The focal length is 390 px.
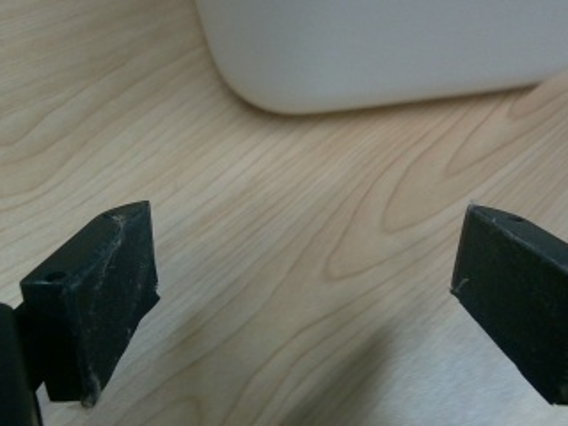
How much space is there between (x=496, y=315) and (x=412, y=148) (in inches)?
3.44

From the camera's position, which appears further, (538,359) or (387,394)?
(387,394)

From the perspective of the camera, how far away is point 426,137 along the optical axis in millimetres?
162

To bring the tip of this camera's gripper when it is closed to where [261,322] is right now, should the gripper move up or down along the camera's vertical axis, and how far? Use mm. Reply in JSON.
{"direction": "down", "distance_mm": 26}

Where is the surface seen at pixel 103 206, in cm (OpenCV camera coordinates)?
(-6.3, -0.2, 13.3)

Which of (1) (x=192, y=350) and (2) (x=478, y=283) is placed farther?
(1) (x=192, y=350)

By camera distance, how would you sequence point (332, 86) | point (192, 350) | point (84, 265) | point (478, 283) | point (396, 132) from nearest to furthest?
point (84, 265)
point (478, 283)
point (192, 350)
point (332, 86)
point (396, 132)

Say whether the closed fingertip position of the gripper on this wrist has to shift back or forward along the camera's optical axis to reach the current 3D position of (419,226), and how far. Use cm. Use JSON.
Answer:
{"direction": "forward", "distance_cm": 2.6}

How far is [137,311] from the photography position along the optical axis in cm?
8.6

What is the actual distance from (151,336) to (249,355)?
0.096ft

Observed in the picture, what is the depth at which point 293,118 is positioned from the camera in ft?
0.529

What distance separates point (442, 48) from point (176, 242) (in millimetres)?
116

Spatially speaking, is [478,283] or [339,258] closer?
[478,283]

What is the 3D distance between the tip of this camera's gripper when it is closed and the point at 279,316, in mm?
26

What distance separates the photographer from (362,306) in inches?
4.82

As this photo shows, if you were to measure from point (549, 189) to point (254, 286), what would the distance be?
0.400 feet

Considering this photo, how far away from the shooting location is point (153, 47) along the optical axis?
0.581 ft

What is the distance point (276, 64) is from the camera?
13.1 cm

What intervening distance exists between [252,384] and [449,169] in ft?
0.358

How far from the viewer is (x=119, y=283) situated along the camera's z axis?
78mm

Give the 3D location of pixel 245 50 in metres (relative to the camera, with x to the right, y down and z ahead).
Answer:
(-0.013, -0.055, 0.131)

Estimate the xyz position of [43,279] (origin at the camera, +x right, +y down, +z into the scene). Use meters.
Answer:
(-0.040, 0.011, 0.062)

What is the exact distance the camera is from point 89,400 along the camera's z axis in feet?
0.222

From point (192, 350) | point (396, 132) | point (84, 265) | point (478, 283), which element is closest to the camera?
point (84, 265)

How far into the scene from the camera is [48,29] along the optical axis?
17.8 cm

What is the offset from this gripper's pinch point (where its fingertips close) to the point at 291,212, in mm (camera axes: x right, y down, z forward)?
(-3, -8, 24)

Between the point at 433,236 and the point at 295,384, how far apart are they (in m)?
0.070
